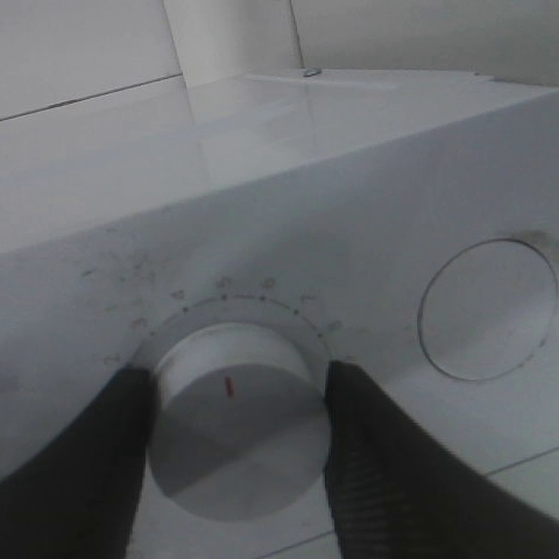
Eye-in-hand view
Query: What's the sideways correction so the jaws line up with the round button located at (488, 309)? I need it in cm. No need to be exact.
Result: 6 centimeters to the right
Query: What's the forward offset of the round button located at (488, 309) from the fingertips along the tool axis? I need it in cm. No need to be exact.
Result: 2 centimeters
